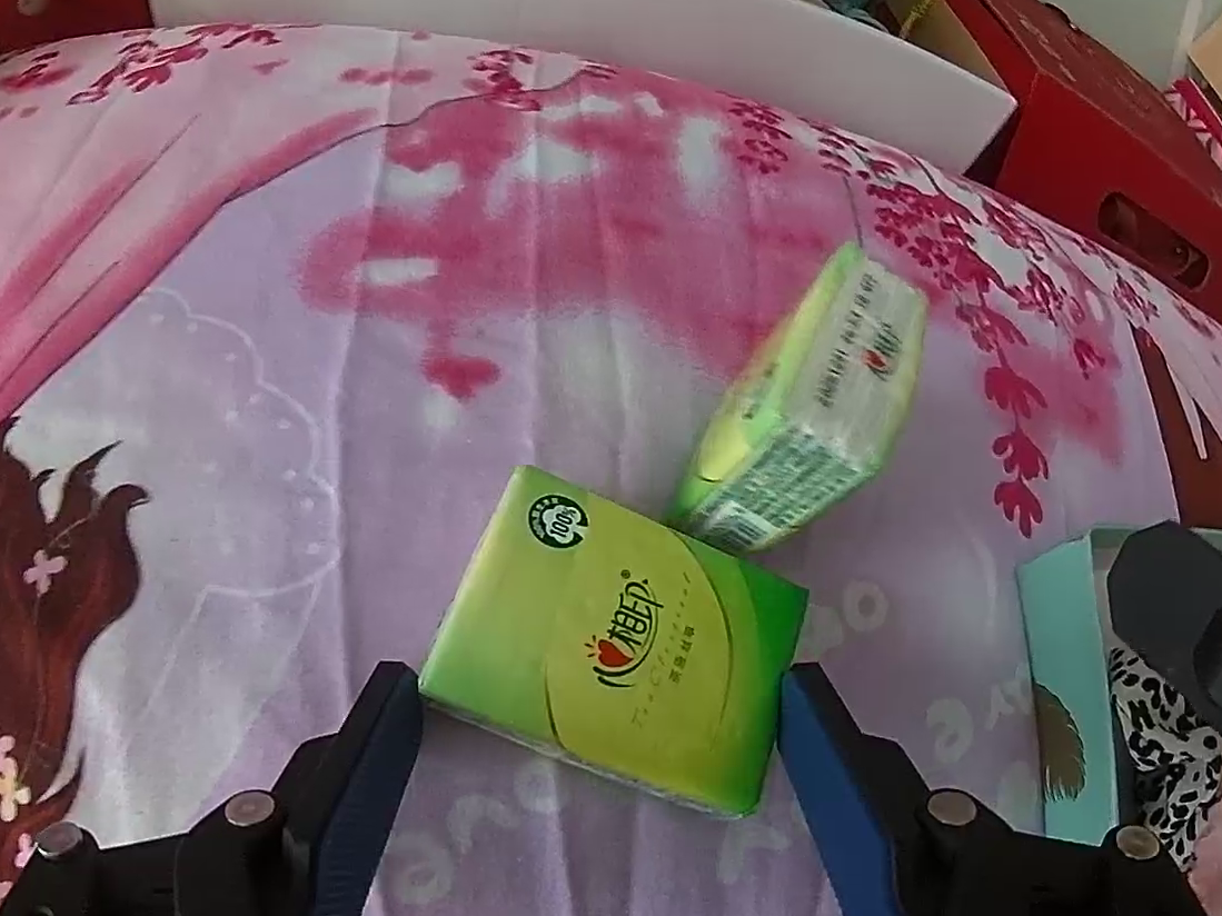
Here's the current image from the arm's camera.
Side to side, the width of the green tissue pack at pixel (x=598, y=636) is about 6.2 cm.
